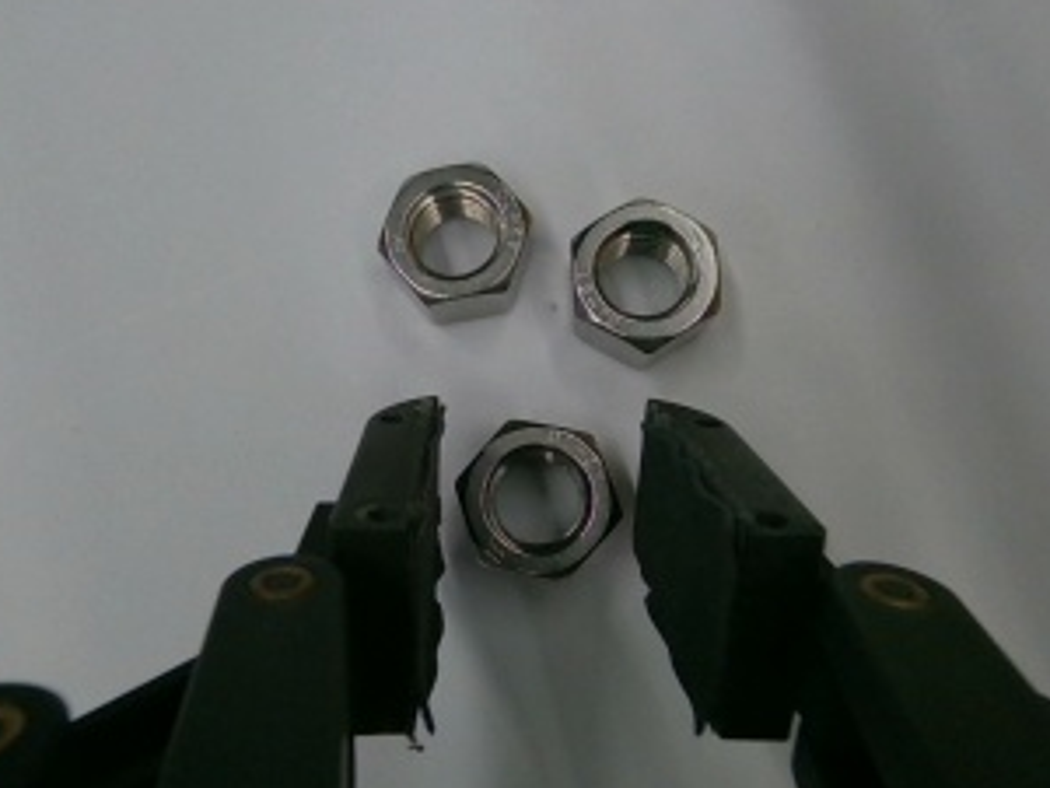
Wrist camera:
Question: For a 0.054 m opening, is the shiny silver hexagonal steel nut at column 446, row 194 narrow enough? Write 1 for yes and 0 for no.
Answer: 1

